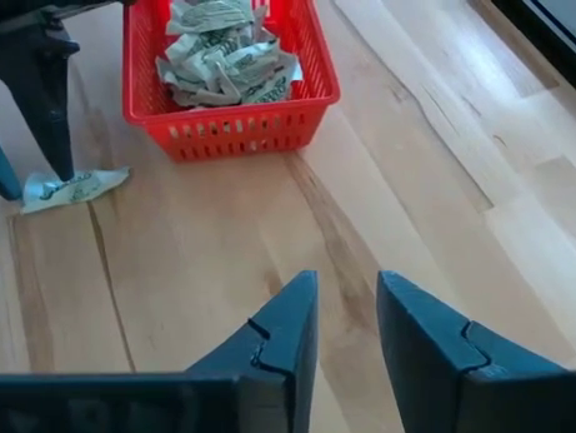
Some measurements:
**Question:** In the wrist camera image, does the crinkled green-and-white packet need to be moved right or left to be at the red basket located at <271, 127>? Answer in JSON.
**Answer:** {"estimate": "right"}

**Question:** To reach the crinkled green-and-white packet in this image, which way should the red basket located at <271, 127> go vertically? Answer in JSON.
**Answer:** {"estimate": "down"}

